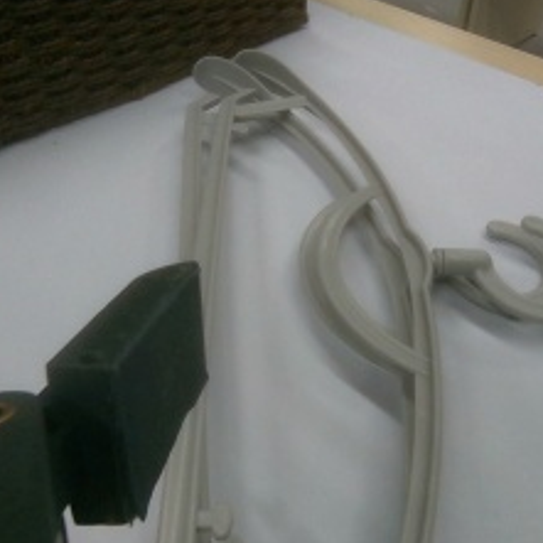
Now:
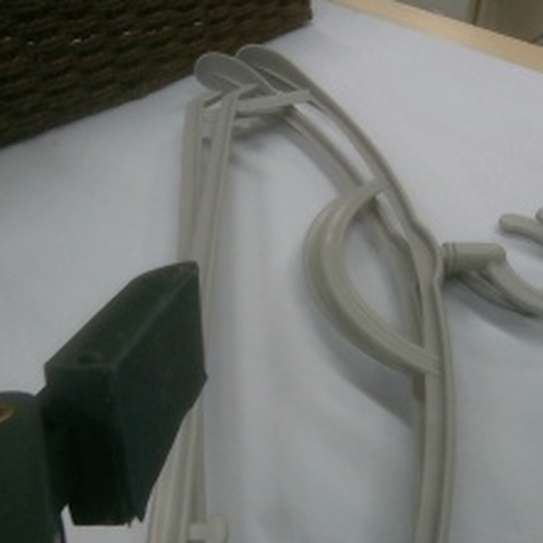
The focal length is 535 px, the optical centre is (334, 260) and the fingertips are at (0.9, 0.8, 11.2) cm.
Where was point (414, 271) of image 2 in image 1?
[405, 275]
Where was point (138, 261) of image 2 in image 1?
[140, 261]
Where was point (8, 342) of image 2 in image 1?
[9, 342]
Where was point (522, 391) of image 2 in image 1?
[505, 391]
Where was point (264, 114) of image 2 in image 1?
[261, 118]
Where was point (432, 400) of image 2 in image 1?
[421, 398]
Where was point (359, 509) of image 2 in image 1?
[353, 500]
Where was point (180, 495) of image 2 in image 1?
[188, 484]
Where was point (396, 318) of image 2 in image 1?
[388, 320]
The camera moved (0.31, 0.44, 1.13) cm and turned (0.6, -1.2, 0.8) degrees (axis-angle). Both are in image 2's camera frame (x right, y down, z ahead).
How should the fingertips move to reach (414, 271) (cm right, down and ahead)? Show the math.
Same point in image 1: (405, 275)
Lens distortion: small
Corrected for the turn = (405, 275) rotated by (-0.6, 1.2, -0.8) degrees = (417, 280)
Disparity in y = 280 − 271 = 9 px, too small to triangulate
Depth by eye ≈ 24.0 cm
Right of the camera = (x − centre x) × depth / focal length = (414 − 334) × 24.0 / 535 = 3.6 cm
Down from the camera = (y − centre y) × depth / focal length = (271 − 260) × 24.0 / 535 = 0.5 cm
From the fingertips = (right, down, depth) − fingertips = (3.6, 0.5, 24.0) − (0.9, 0.8, 11.2) = (2.7, -0.3, 12.8) cm
Is that point where the fingertips would close? no
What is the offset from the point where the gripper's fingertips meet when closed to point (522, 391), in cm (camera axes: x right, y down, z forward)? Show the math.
Same point in image 1: (505, 391)
Lens distortion: small
Corrected for the turn = (505, 391) rotated by (-0.6, 1.2, -0.8) degrees = (520, 395)
Disparity in y = 395 − 391 = 4 px, too small to triangulate
Depth by eye ≈ 20.6 cm
Right of the camera = (x − centre x) × depth / focal length = (522 − 334) × 20.6 / 535 = 7.2 cm
Down from the camera = (y − centre y) × depth / focal length = (391 − 260) × 20.6 / 535 = 5.0 cm
From the fingertips = (right, down, depth) − fingertips = (7.2, 5.0, 20.6) − (0.9, 0.8, 11.2) = (6.3, 4.2, 9.4) cm
Is that point where the fingertips would close? no
